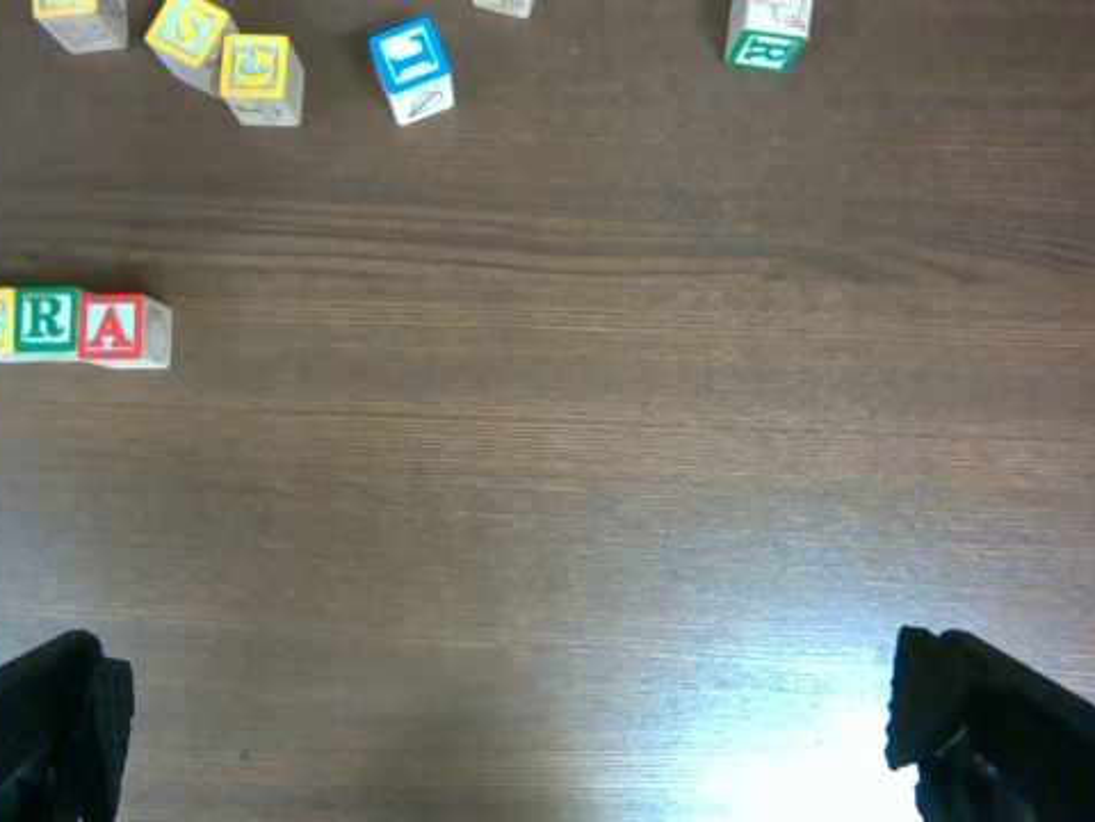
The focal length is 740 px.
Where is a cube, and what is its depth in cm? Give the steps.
Pixel: (261, 90)
Opposite edges: (222, 81), (302, 81)
Span in pixels = 302 − 222 = 80 px
Actual span ≈ 3.7 cm
Depth = focal length × actual span ÷ span in pixels = 740 × 3.7 ÷ 80 = 34.2 cm
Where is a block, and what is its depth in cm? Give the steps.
Pixel: (409, 53)
Opposite edges: (381, 83), (445, 59)
Span in pixels = √((445 − 381)² + (83 − 59)²) = 68 px
Actual span ≈ 3.1 cm
Depth = focal length × actual span ÷ span in pixels = 740 × 3.1 ÷ 68 = 33.7 cm
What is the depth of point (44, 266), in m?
0.368
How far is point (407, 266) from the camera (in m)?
0.362
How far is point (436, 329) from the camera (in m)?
0.359
